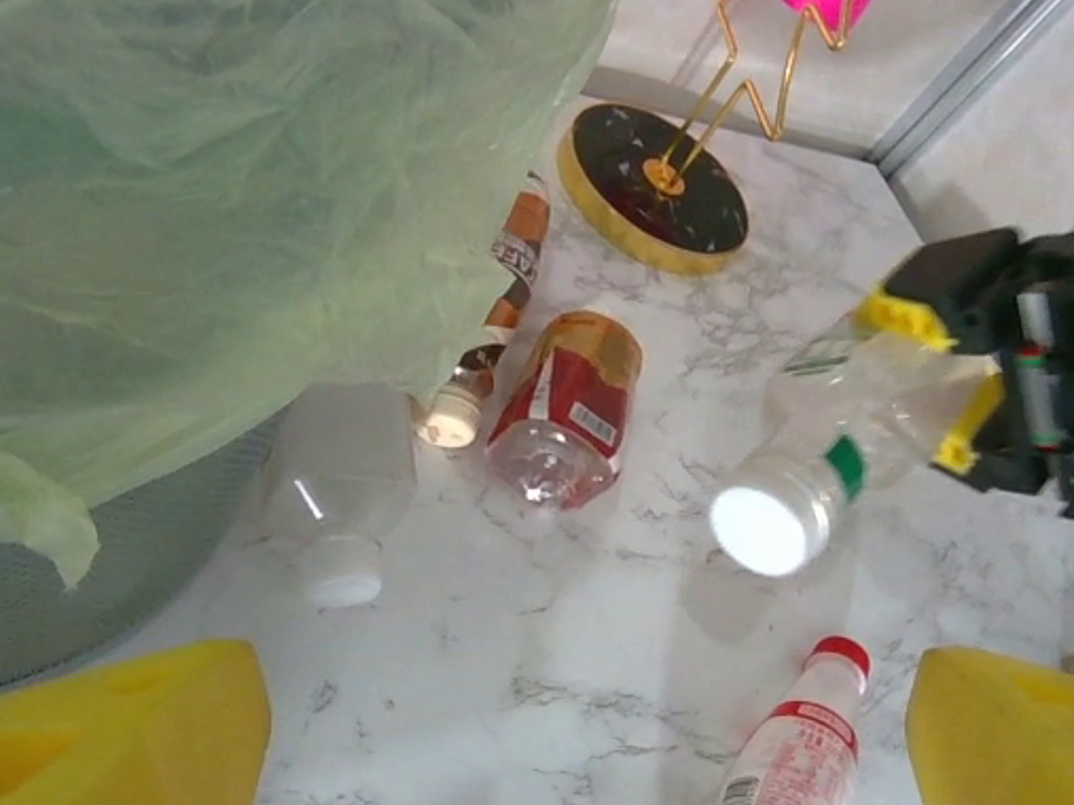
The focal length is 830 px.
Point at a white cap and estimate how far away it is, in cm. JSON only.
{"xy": [339, 564], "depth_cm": 31.7}
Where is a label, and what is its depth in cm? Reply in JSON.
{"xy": [786, 786], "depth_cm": 34.3}
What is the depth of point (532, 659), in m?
0.38
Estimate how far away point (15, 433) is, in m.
0.11
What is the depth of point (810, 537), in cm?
27.9
